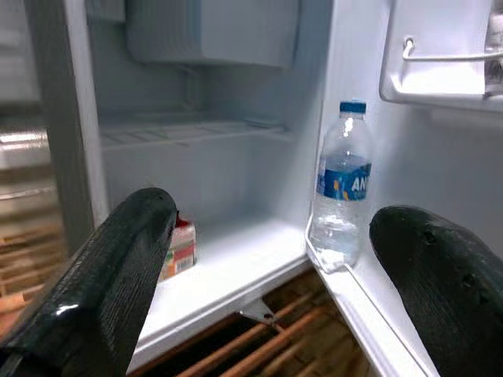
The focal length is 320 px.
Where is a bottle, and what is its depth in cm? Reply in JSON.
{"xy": [338, 232], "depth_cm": 44.3}
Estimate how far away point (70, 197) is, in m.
0.286
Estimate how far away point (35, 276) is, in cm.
49.9
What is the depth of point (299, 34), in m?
0.508
